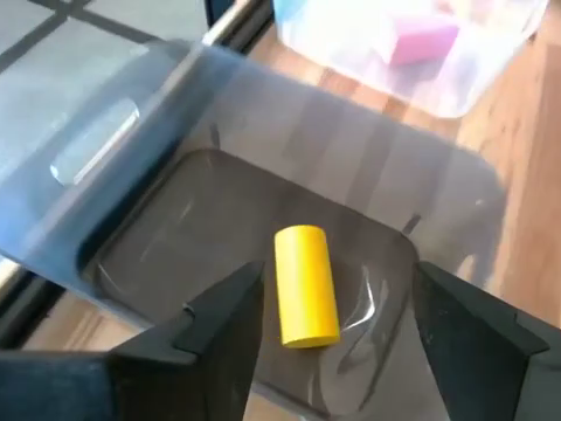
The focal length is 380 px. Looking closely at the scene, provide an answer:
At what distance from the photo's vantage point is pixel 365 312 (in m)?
0.215

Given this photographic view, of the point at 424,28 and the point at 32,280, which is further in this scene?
the point at 424,28

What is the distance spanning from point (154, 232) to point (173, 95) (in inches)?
3.28

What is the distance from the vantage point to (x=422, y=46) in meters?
0.252

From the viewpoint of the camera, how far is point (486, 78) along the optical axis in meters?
0.249

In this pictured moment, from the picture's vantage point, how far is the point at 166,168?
262 mm

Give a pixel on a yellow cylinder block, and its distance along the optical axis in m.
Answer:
(306, 287), 0.194 m

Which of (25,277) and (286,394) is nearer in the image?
(286,394)

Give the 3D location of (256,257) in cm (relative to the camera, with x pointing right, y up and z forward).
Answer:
(-1.4, -2.9, 23.2)

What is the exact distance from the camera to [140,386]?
0.039 m

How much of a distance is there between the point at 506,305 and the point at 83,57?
1838 millimetres

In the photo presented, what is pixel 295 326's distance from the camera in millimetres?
188

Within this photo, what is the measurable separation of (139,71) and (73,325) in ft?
0.469

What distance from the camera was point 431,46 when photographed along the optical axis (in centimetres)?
24.8

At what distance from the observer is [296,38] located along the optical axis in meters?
0.315

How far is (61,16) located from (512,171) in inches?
78.55

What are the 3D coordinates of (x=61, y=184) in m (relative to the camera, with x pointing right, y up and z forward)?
(-0.105, 0.013, 0.189)

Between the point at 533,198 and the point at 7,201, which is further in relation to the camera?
the point at 533,198
